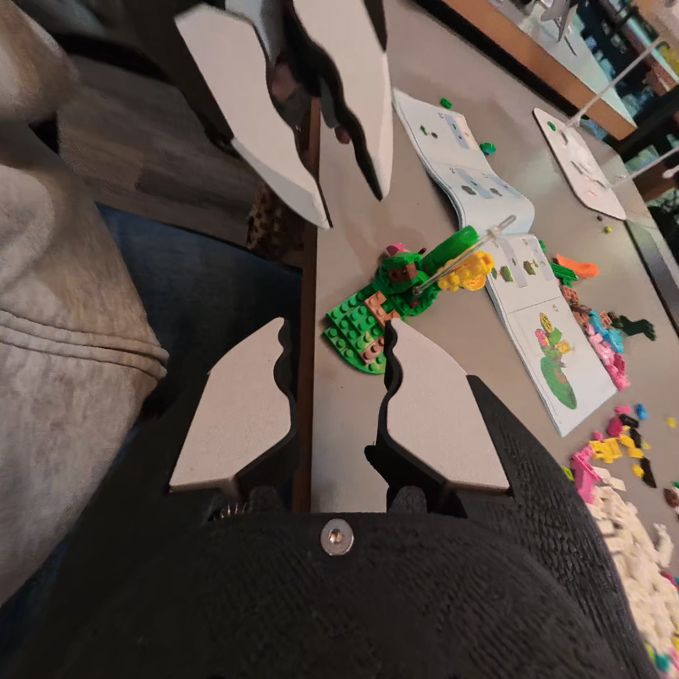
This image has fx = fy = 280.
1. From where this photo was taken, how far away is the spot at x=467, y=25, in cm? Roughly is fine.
52 centimetres
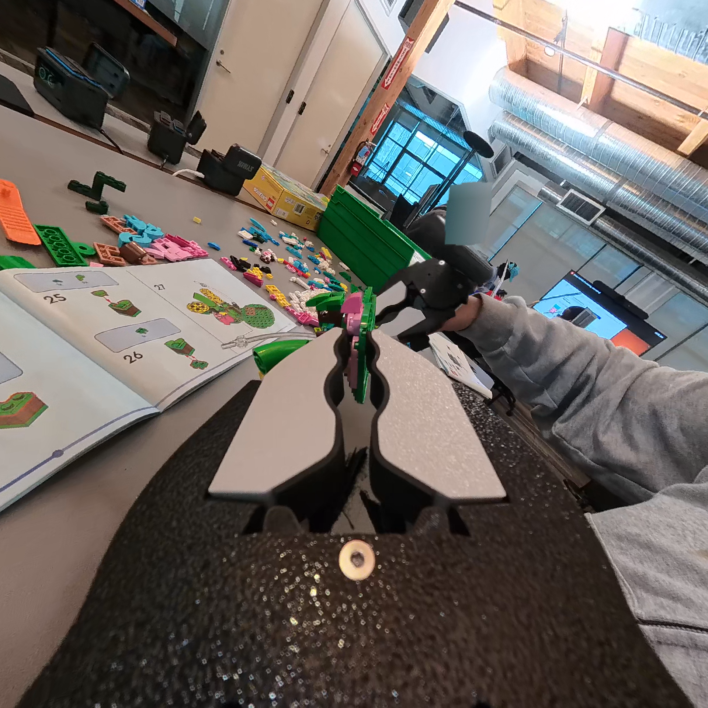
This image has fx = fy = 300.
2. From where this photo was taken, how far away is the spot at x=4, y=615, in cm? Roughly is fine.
10 centimetres
